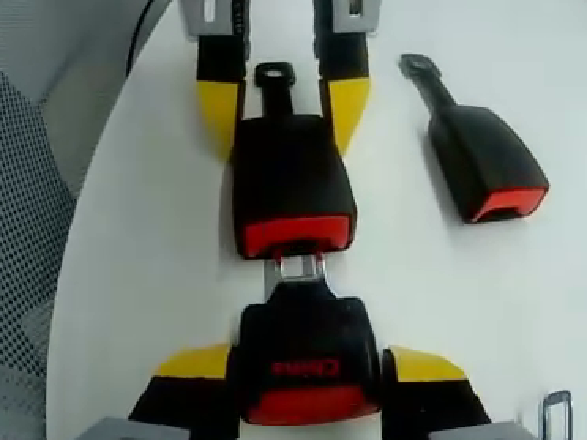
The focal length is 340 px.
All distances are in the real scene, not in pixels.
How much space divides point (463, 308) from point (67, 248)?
0.685 ft

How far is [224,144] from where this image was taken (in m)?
0.168

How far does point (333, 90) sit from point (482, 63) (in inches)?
8.20

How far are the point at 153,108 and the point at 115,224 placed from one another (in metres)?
0.097

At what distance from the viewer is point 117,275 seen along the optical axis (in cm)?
14.8

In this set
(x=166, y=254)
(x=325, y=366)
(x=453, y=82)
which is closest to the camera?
(x=325, y=366)

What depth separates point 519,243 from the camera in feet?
0.537

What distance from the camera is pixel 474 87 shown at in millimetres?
238

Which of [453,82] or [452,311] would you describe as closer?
[452,311]

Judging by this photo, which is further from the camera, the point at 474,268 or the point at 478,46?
the point at 478,46

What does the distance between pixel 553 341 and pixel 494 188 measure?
9.3cm

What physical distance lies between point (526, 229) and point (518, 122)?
10.9 cm

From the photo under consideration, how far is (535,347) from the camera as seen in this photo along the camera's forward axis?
131 mm

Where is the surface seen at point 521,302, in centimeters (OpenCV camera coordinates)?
(12.1, 4.5, 14.5)

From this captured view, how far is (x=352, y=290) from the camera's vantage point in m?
0.149

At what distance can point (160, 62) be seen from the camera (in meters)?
0.246

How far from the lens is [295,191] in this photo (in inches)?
5.51

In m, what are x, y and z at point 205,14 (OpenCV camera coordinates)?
(-0.040, -0.092, 0.127)

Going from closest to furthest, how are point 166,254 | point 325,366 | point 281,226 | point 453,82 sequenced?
1. point 325,366
2. point 281,226
3. point 166,254
4. point 453,82

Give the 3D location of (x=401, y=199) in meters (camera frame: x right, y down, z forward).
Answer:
(0.059, -0.011, 0.177)

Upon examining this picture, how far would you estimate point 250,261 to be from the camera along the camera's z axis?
0.510 feet

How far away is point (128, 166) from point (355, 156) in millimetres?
137

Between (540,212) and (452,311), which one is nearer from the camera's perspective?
(452,311)
